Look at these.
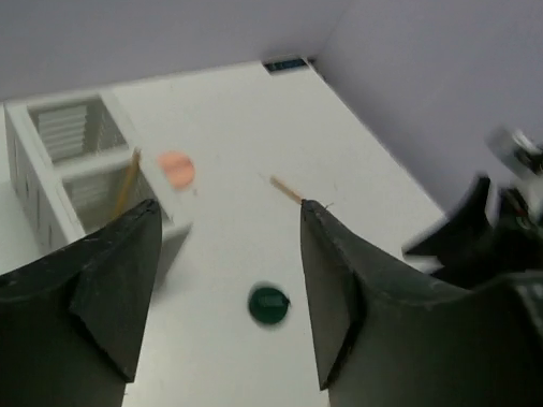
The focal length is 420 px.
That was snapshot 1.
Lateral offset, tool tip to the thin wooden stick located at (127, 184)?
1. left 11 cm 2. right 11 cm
1
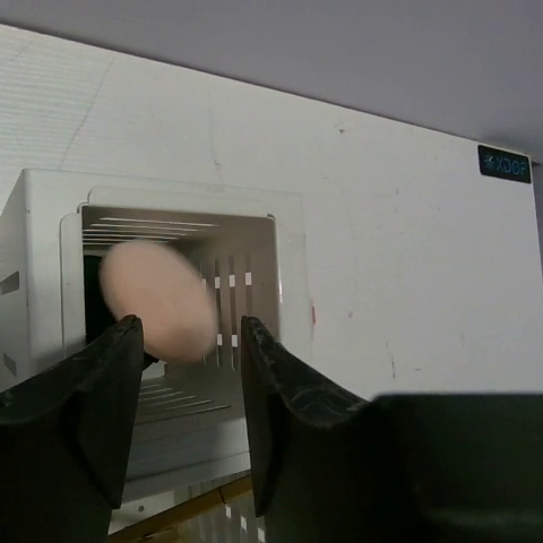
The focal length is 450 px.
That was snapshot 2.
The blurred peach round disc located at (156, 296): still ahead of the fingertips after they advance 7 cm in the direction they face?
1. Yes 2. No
2
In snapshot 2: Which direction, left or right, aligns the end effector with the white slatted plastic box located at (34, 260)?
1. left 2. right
1
